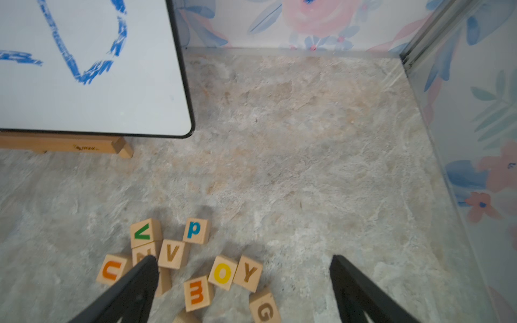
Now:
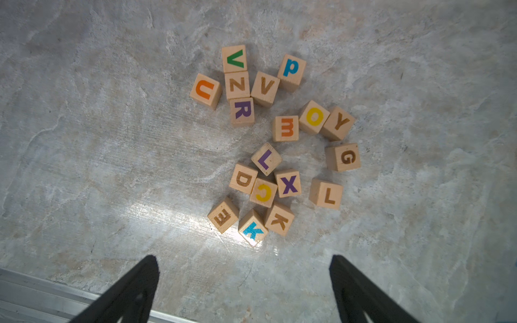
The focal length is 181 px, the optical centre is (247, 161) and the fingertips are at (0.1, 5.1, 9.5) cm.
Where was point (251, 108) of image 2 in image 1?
[159, 278]
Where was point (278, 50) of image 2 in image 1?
[190, 207]
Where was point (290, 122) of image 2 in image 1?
[198, 285]
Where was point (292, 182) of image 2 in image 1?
out of view
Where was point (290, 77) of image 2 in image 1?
[194, 238]
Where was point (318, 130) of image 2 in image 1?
[229, 287]
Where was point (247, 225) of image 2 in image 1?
out of view
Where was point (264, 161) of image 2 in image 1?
out of view
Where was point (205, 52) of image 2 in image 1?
[123, 224]
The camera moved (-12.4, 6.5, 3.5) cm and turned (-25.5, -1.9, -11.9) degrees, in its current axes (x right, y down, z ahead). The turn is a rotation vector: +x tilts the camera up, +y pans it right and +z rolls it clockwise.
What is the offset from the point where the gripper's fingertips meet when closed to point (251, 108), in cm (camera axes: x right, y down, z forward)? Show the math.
In image 1: (159, 278)
Lens distortion: small
Without the rotation = (159, 278) rotated by (25.5, 1.9, 11.9) degrees = (166, 168)
Disparity in x = 166 - 251 = -85 px
Pixels from centre = 166 - 247 = -81 px
Depth = (focal length * move right - pixels from centre * move ahead) / disparity = (181 * (-12.4) - (-81) * 3.5) / (-85) = (-2244.4 - (-283.5)) / (-85) = -1960.9 / (-85) = 23.1 cm
Right of the camera ~ 0.5 cm
Down from the camera ~ -6.3 cm
Offset = (right, down, depth) - fingertips = (0.5, -6.3, 23.1) - (0.1, 5.1, 9.5) = (0.4, -11.4, 13.6) cm
Is that point where the fingertips would close? no
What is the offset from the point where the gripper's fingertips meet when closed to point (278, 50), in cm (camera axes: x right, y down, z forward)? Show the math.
In image 1: (190, 207)
Lens distortion: small
Without the rotation = (190, 207) rotated by (25.5, 1.9, 11.9) degrees = (197, 113)
Disparity in x = 197 - 278 = -81 px
Pixels from centre = 197 - 247 = -50 px
Depth = (focal length * move right - pixels from centre * move ahead) / disparity = (181 * (-12.4) - (-50) * 3.5) / (-81) = (-2244.4 - (-175)) / (-81) = -2069.4 / (-81) = 25.5 cm
Right of the camera ~ 4.4 cm
Down from the camera ~ -14.6 cm
Offset = (right, down, depth) - fingertips = (4.4, -14.6, 25.5) - (0.1, 5.1, 9.5) = (4.3, -19.7, 16.0) cm
Is that point where the fingertips would close? no
